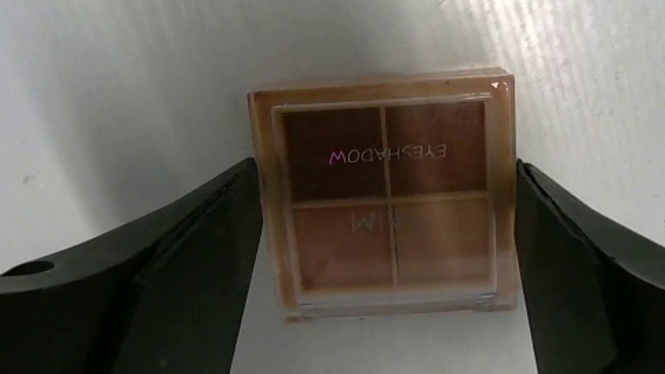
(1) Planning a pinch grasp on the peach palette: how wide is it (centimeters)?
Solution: 6.7 cm
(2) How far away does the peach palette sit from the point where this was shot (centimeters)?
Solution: 14.2 cm
